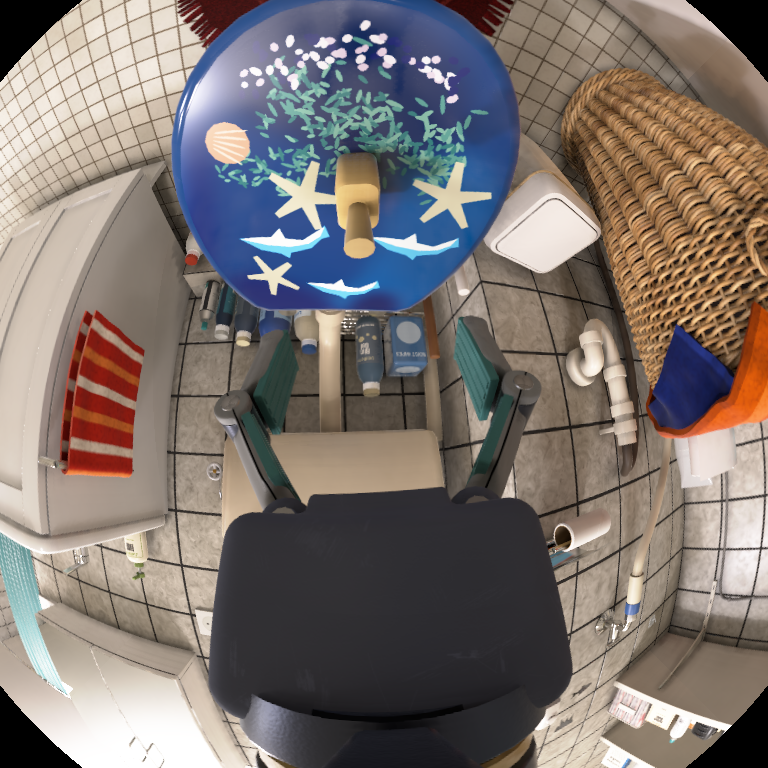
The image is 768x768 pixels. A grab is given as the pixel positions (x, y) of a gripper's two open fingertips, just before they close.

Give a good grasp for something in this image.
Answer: [[331, 220], [387, 217]]

